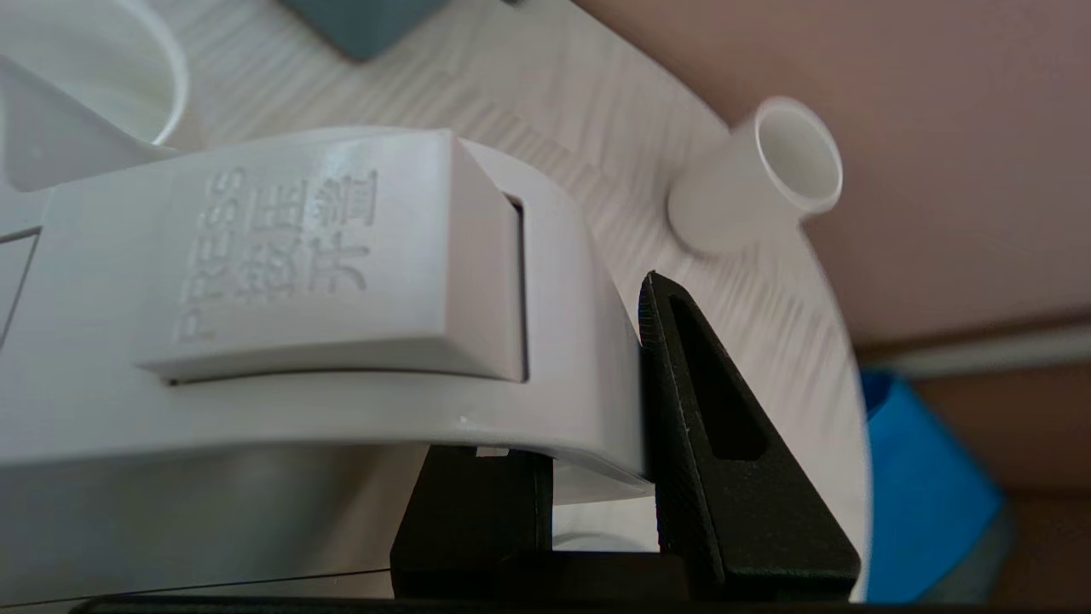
(1) What distance is the small white cup at pixel (763, 184) from the camera at? A rough figure will do.
Solution: Somewhere near 348 mm.
(2) What gripper opening do I need for the small white cup at pixel (763, 184)? A rough figure will do.
Solution: I'd estimate 72 mm.
